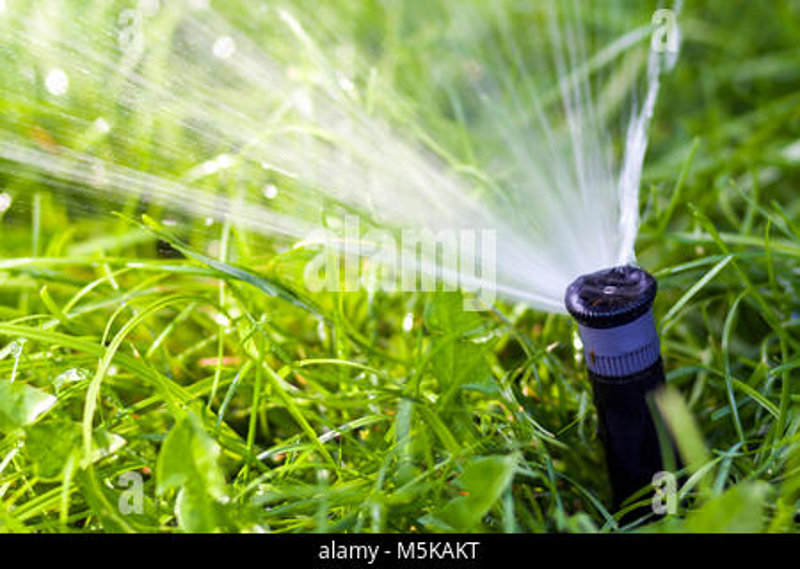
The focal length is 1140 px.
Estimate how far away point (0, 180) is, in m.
0.353
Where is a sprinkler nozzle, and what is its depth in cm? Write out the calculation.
Pixel: (621, 370)
Opposite edges: (610, 269), (637, 512)
Span in the image = √((637 - 610)² + (512 - 269)²) = 244 px
Actual span ≈ 5.7 cm
Distance = focal length · actual span / span in the image = 1140 · 5.7 / 244 = 26.6 cm
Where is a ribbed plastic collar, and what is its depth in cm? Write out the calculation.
Pixel: (610, 296)
Opposite edges: (568, 306), (656, 285)
Span in the image = √((656 - 568)² + (306 - 285)²) = 90 px
Actual span ≈ 2.1 cm
Distance = focal length · actual span / span in the image = 1140 · 2.1 / 90 = 26.6 cm
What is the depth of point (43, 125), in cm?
37.9
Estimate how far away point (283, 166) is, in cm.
35.3
